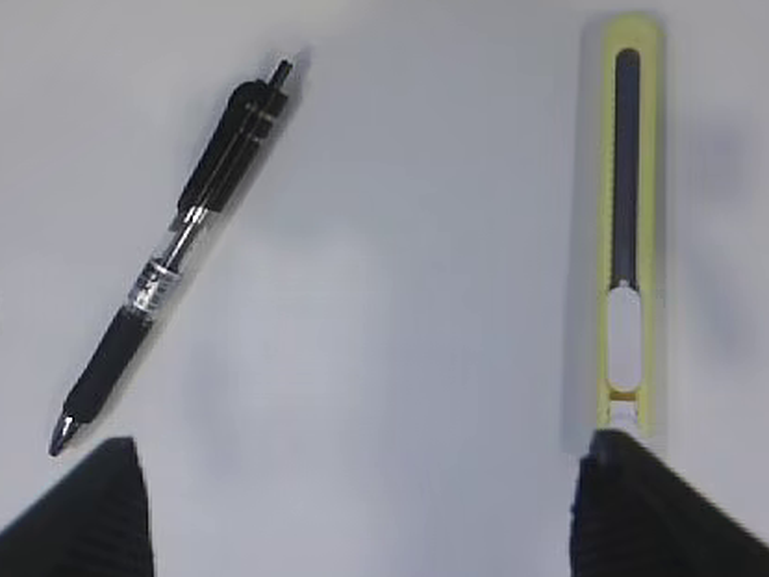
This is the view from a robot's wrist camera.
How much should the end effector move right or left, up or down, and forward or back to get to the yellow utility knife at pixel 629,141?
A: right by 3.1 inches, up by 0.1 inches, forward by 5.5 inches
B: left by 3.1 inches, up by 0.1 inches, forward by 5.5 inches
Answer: A
